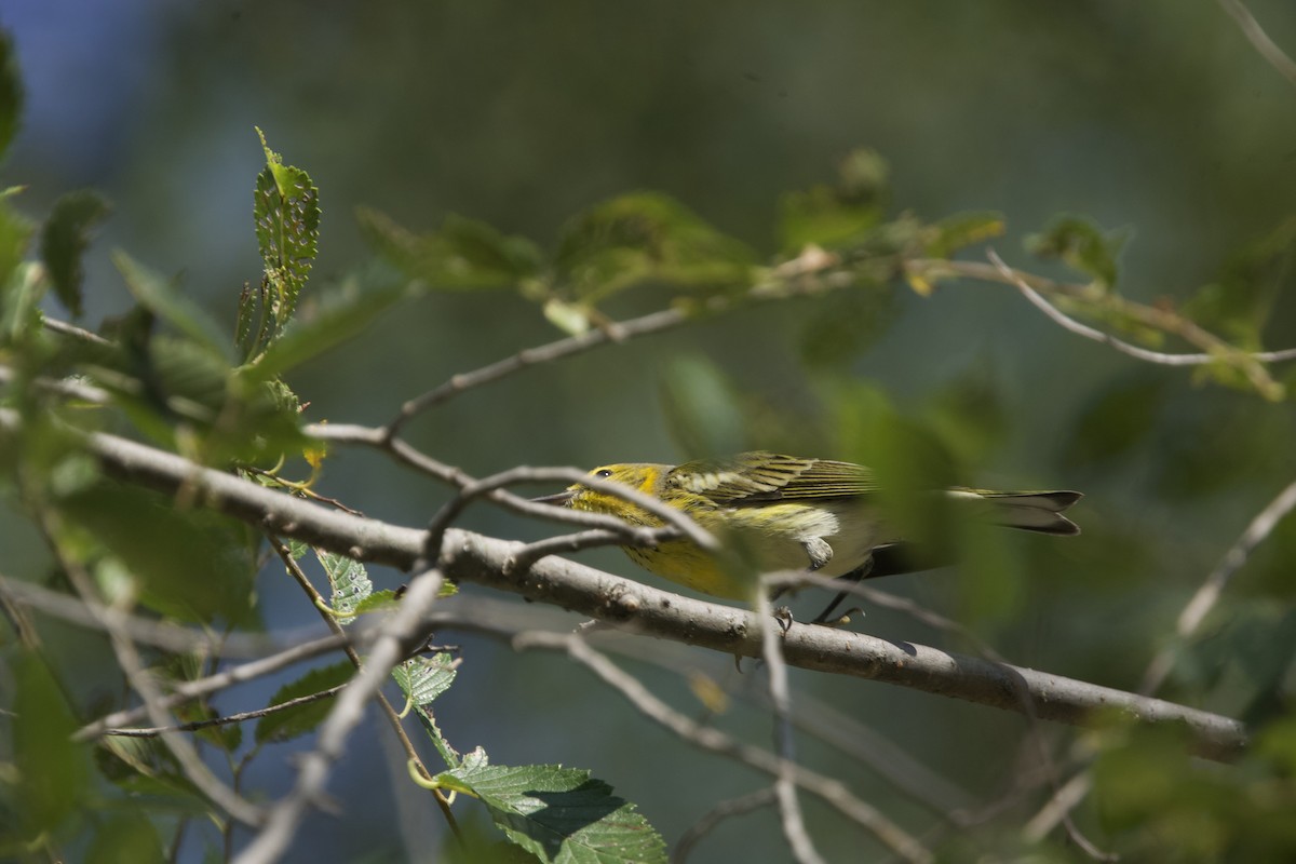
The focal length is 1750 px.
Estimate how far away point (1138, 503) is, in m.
0.325
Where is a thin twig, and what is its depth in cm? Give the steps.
Location: (644, 598)
Endpoints: (0, 427), (1243, 744)
Apparent size = sqrt((1243 - 0)^2 + (744 - 427)^2) = 1283 px
Physical size: about 30.1 cm
Depth = focal length * physical size / apparent size = 1750 * 30.1 / 1283 = 41.1 cm
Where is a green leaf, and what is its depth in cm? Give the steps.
Location: (284, 229)
Endpoints: (258, 129), (286, 323)
Apparent size = sqrt((286 - 258)^2 + (323 - 129)^2) = 196 px
Physical size: about 4.5 cm
Depth = focal length * physical size / apparent size = 1750 * 4.5 / 196 = 40.2 cm
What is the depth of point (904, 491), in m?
0.305
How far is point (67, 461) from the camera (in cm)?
32.4
